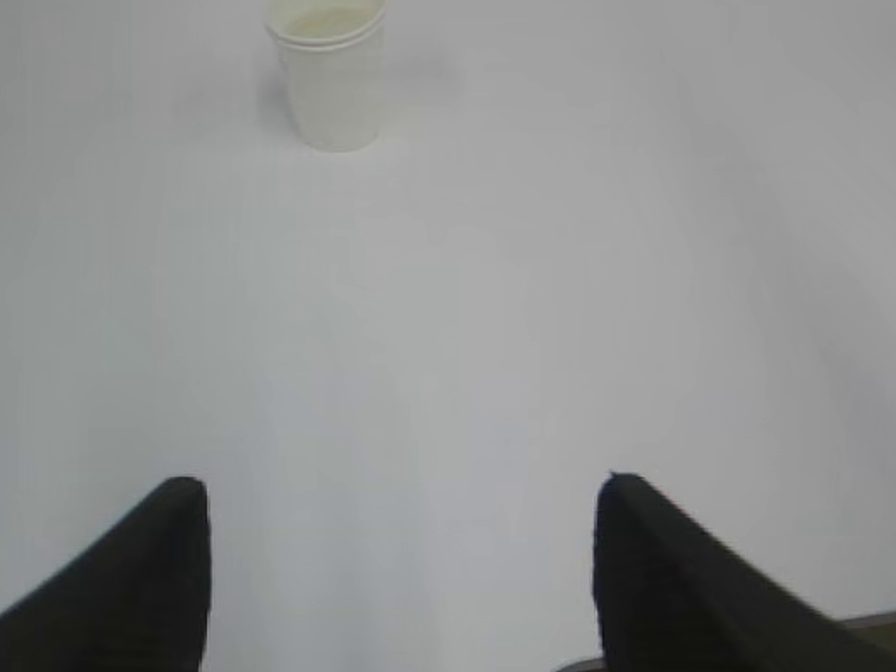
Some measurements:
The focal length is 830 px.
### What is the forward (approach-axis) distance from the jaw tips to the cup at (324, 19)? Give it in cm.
Approximately 43.2 cm.

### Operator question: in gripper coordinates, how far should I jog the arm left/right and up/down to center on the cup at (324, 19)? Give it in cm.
4.2 cm left; 6.0 cm up.

